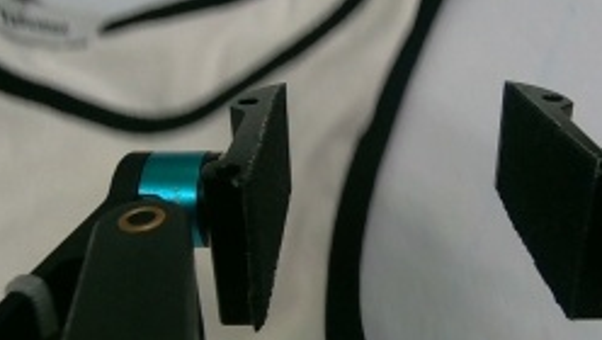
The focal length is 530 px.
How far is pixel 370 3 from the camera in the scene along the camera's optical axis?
0.583 ft

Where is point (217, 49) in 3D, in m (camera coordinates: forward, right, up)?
(0.179, -0.028, 0.041)

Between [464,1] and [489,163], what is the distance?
6.0cm

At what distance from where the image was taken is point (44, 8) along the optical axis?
197 millimetres

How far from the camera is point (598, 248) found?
0.076 m

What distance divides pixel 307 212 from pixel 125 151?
0.061m

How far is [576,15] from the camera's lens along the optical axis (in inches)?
6.48

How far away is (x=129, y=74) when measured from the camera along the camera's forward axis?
180 mm

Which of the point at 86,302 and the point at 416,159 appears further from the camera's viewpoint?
the point at 416,159

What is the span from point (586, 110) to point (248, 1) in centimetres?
11.8

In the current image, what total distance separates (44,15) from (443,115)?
0.483 feet

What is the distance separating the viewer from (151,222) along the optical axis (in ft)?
0.239

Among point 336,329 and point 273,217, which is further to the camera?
point 336,329

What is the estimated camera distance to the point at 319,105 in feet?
0.543

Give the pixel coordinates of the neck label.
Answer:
[37,23]

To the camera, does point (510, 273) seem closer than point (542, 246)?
No

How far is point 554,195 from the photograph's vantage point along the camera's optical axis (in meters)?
0.084

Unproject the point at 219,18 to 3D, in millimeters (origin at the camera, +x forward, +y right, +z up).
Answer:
(184, -28, 53)
